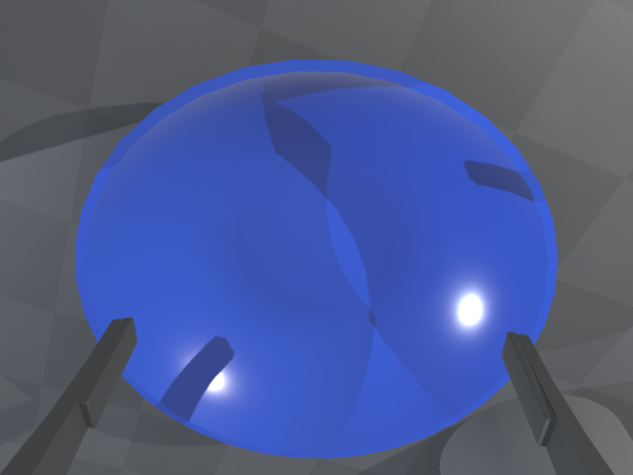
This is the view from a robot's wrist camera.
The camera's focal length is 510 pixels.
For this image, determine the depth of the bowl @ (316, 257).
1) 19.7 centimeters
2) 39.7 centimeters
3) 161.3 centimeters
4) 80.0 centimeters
1
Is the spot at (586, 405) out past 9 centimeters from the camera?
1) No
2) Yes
2
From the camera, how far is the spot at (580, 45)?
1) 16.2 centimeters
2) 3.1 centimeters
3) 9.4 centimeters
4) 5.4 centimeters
1
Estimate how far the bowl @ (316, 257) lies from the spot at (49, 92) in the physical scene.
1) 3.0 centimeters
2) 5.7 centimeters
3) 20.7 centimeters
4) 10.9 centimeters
4
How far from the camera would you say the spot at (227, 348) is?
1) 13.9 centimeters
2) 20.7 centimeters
2
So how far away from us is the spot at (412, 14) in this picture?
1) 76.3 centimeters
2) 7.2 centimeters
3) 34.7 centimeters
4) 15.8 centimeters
4
